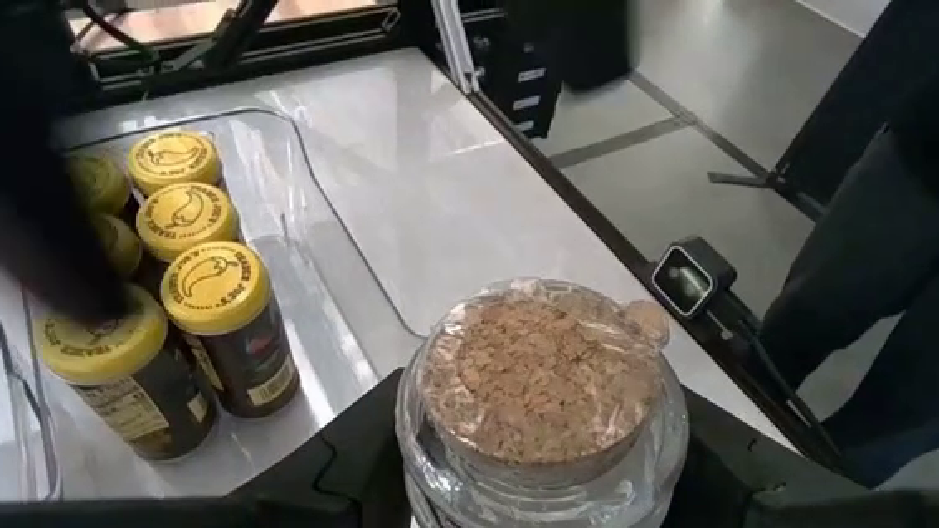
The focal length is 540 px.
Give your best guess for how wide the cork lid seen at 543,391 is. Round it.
The physical width of the cork lid seen at 543,391 comes out to 3 cm.
